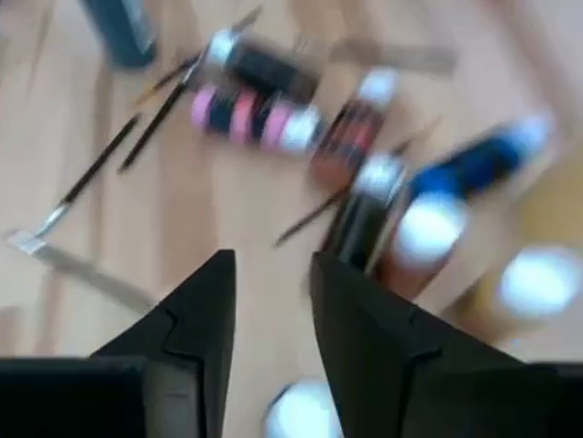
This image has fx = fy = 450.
On a mirror-reversed display of this view, which side of the pink bottle near 253,114 would the dark-red bottle near 355,128 show up on, right or left? Format: JSON
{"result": "left"}

If a person described the dark-red bottle near 355,128 as being to the left of the pink bottle near 253,114 here, did they make an error? Format: JSON
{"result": "yes"}

